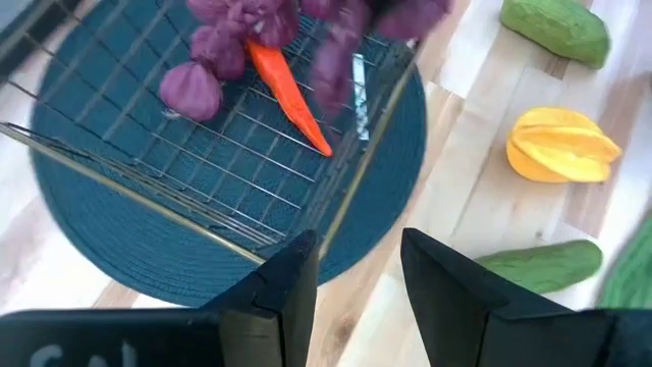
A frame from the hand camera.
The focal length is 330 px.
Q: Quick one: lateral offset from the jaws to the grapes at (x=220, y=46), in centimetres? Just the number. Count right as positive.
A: -10.5
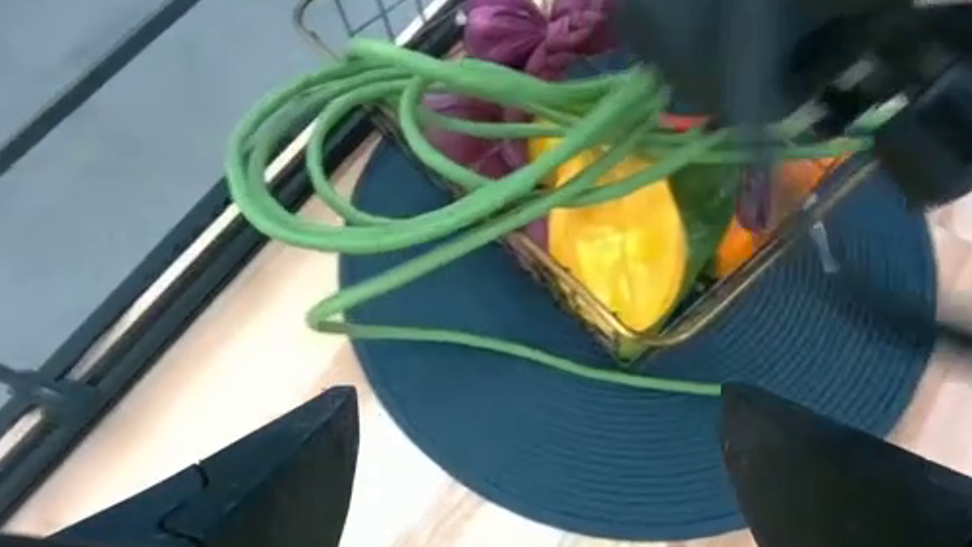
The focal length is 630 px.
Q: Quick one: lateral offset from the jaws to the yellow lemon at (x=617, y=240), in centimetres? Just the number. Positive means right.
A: 5.8
